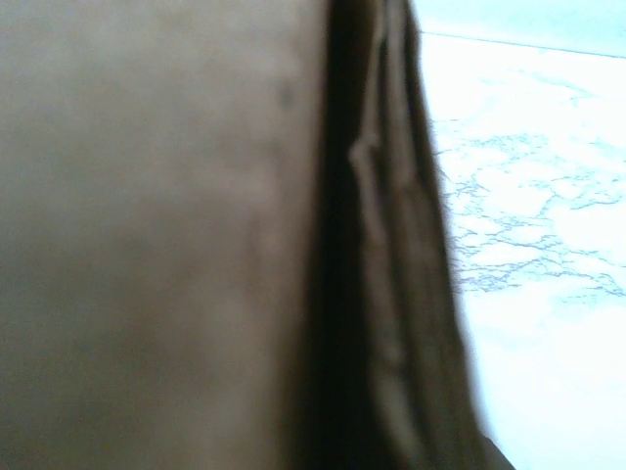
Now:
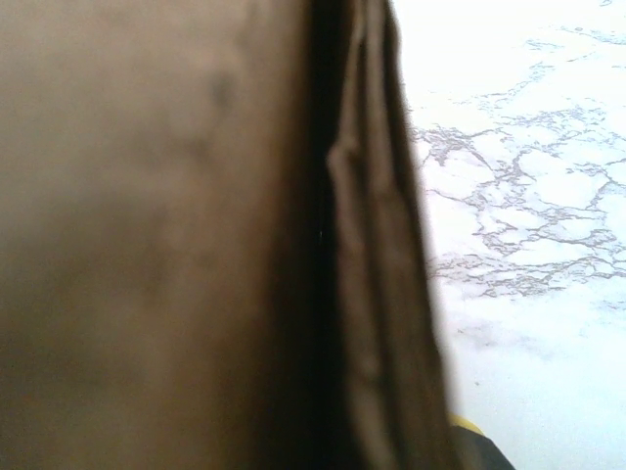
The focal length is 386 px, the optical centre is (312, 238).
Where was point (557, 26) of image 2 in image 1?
[503, 68]
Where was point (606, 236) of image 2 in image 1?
[554, 240]
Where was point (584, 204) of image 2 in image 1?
[534, 213]
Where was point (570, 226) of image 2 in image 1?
[523, 232]
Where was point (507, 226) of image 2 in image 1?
[468, 231]
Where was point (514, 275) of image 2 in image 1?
[477, 274]
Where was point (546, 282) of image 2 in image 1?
[504, 280]
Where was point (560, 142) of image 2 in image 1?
[511, 161]
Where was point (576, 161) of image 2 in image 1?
[525, 177]
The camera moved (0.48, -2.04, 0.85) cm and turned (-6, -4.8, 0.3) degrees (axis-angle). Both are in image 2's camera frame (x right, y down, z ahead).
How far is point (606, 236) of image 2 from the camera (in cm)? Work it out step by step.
Match in image 1: (554, 240)
Lens distortion: small
Corrected for the turn = (554, 240) rotated by (6, 4.8, -0.3) degrees = (603, 197)
Disparity in y = 197 - 236 = -39 px
Pixels from centre = 197 - 238 = -41 px
Depth = (focal length * move down - pixels from centre * move ahead) / disparity = (386 * (-2.04) - (-41) * 0.85) / (-39) = (-787.44 - (-34.85)) / (-39) = -752.59 / (-39) = 19.3 cm
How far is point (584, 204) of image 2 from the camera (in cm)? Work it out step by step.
Match in image 1: (534, 213)
Lens distortion: small
Corrected for the turn = (534, 213) rotated by (6, 4.8, -0.3) degrees = (582, 168)
Disparity in y = 168 - 204 = -36 px
Pixels from centre = 168 - 238 = -70 px
Depth = (focal length * move down - pixels from centre * move ahead) / disparity = (386 * (-2.04) - (-70) * 0.85) / (-36) = (-787.44 - (-59.5)) / (-36) = -727.94 / (-36) = 20.2 cm
